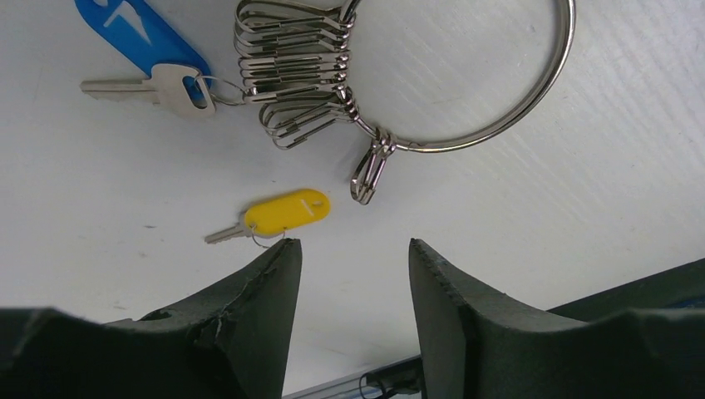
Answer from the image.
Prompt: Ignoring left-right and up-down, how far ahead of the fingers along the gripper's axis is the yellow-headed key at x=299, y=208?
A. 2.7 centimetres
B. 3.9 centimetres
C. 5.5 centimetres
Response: B. 3.9 centimetres

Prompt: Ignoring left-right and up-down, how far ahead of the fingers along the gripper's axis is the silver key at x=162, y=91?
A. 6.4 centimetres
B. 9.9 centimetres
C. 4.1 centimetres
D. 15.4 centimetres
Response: C. 4.1 centimetres

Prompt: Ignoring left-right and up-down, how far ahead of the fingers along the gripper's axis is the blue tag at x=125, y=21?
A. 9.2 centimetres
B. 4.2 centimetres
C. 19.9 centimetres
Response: B. 4.2 centimetres

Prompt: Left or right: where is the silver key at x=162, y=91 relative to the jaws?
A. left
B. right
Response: A. left

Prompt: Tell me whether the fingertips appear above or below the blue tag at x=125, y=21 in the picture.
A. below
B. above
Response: A. below

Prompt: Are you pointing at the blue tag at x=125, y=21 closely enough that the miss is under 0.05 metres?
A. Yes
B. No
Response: B. No

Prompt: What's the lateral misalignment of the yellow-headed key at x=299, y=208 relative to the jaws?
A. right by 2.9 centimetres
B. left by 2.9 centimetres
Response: B. left by 2.9 centimetres

